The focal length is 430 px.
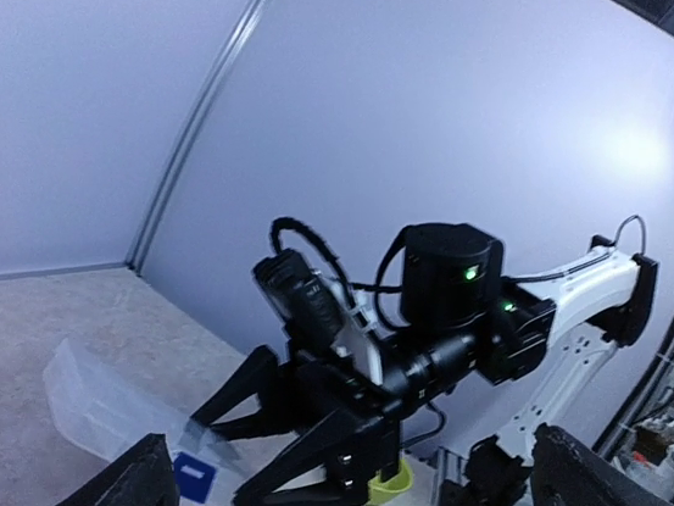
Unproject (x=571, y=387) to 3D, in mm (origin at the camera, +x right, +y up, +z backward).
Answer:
(279, -162, -446)

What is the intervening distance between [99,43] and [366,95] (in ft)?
1.54

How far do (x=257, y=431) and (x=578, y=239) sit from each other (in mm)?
631

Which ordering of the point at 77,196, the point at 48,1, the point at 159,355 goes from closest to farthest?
the point at 48,1
the point at 159,355
the point at 77,196

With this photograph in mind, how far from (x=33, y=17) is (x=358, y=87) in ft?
1.83

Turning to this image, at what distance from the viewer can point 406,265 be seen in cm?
27.9

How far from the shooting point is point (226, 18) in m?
0.75

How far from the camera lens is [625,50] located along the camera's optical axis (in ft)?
2.01

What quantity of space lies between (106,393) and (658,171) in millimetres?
842

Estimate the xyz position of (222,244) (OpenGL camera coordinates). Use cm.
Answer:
(-22.8, 1.7, -84.0)

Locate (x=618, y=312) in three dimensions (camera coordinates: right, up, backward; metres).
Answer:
(0.330, -0.072, -0.429)

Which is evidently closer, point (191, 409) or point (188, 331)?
point (191, 409)

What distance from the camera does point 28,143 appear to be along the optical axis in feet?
1.64

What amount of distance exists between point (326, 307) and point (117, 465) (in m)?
0.15

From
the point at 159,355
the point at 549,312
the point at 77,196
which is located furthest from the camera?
the point at 77,196

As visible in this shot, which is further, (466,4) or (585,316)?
(466,4)

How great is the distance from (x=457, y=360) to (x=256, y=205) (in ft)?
1.98

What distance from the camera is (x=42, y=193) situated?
570 mm

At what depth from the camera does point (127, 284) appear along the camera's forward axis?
2.442 feet

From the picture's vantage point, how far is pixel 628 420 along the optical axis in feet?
2.06

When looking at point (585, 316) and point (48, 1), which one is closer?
point (585, 316)

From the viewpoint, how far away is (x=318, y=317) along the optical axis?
0.22 m

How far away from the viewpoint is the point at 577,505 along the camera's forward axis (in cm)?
7.0
